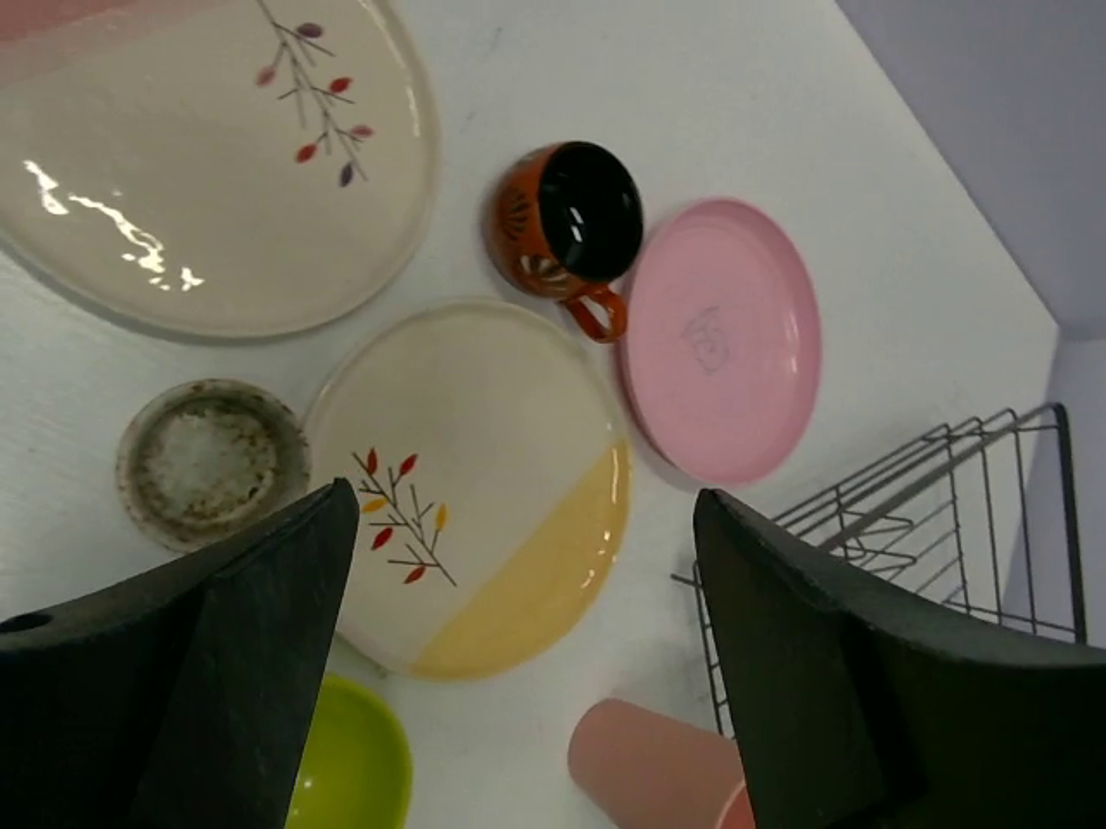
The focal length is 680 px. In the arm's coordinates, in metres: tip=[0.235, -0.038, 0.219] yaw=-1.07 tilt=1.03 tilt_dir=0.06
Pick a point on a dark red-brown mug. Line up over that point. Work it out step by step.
Dark red-brown mug: at (562, 223)
Where the gripper would land: (287, 457)
Offset right in the picture ≈ 0.146 m
Offset up in the picture ≈ 0.132 m
Picture right, in the arm's axes = (cos(yaw), sin(yaw)) = (cos(-1.07), sin(-1.07)) = (0.480, -0.877)
Picture up, in the arm's axes = (-sin(yaw), cos(yaw)) = (0.877, 0.480)
Move = offset right × picture right + offset up × picture up = 0.146 × (0.480, -0.877) + 0.132 × (0.877, 0.480) = (0.186, -0.065) m
Target = tip + move = (0.235, -0.038) + (0.186, -0.065) = (0.421, -0.103) m
Length of the move = √(0.186² + (-0.065)²) = 0.197 m
Lined up before the move (within 0.02 m)? 0.197 ≥ 0.02, so no
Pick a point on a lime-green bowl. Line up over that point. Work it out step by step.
Lime-green bowl: at (355, 767)
Where the gripper would land: (287, 457)
Offset right in the picture ≈ 0.029 m
Offset up in the picture ≈ -0.148 m
Picture right, in the arm's axes = (cos(yaw), sin(yaw)) = (cos(-1.07), sin(-1.07)) = (0.480, -0.877)
Picture up, in the arm's axes = (-sin(yaw), cos(yaw)) = (0.877, 0.480)
Move = offset right × picture right + offset up × picture up = 0.029 × (0.480, -0.877) + (-0.148) × (0.877, 0.480) = (-0.116, -0.096) m
Target = tip + move = (0.235, -0.038) + (-0.116, -0.096) = (0.119, -0.134) m
Length of the move = √((-0.116)² + (-0.096)²) = 0.151 m
Lined up before the move (within 0.02 m)? 0.151 ≥ 0.02, so no
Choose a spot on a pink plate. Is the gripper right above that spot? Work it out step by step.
Pink plate: at (723, 337)
Where the gripper would land: (287, 457)
Offset right in the picture ≈ 0.305 m
Offset up in the picture ≈ 0.080 m
Picture right, in the arm's axes = (cos(yaw), sin(yaw)) = (cos(-1.07), sin(-1.07)) = (0.480, -0.877)
Picture up, in the arm's axes = (-sin(yaw), cos(yaw)) = (0.877, 0.480)
Move = offset right × picture right + offset up × picture up = 0.305 × (0.480, -0.877) + 0.080 × (0.877, 0.480) = (0.217, -0.229) m
Target = tip + move = (0.235, -0.038) + (0.217, -0.229) = (0.452, -0.267) m
Length of the move = √(0.217² + (-0.229)²) = 0.315 m
Lined up (within 0.02 m)? 0.315 ≥ 0.02, so no
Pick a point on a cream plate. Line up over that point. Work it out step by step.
Cream plate: at (474, 430)
Where the gripper would land: (287, 457)
Offset right in the picture ≈ 0.102 m
Offset up in the picture ≈ 0.013 m
Picture right, in the arm's axes = (cos(yaw), sin(yaw)) = (cos(-1.07), sin(-1.07)) = (0.480, -0.877)
Picture up, in the arm's axes = (-sin(yaw), cos(yaw)) = (0.877, 0.480)
Move = offset right × picture right + offset up × picture up = 0.102 × (0.480, -0.877) + 0.013 × (0.877, 0.480) = (0.060, -0.083) m
Target = tip + move = (0.235, -0.038) + (0.060, -0.083) = (0.295, -0.121) m
Length of the move = √(0.060² + (-0.083)²) = 0.102 m
Lined up before the move (within 0.02 m)? 0.102 ≥ 0.02, so no
